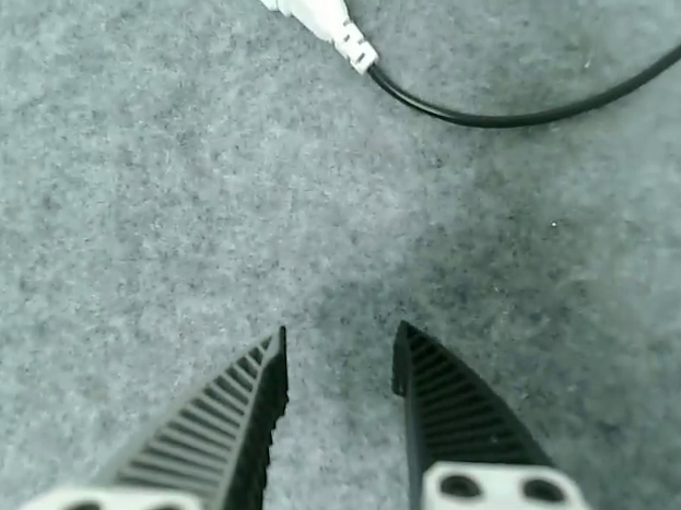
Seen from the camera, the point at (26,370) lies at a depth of 0.18 m.
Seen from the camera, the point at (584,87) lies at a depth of 0.16 m.
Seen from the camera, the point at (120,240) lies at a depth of 0.18 m.
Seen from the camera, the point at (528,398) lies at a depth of 0.17 m.
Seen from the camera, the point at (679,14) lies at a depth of 0.16 m.
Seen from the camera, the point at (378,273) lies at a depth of 0.17 m.
